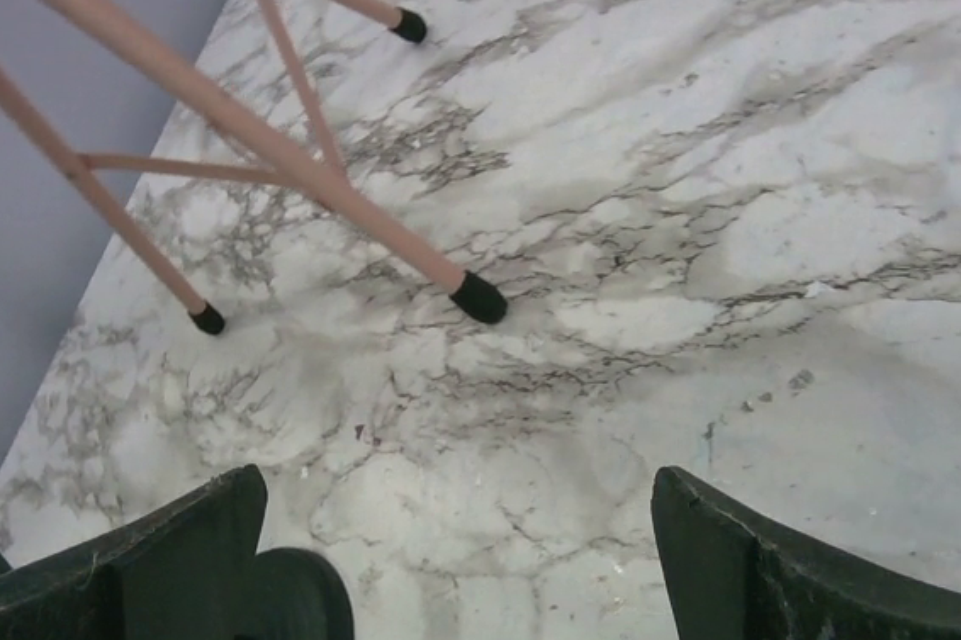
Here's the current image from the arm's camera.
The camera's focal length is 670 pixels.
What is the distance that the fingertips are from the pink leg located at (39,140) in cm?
34.2 centimetres
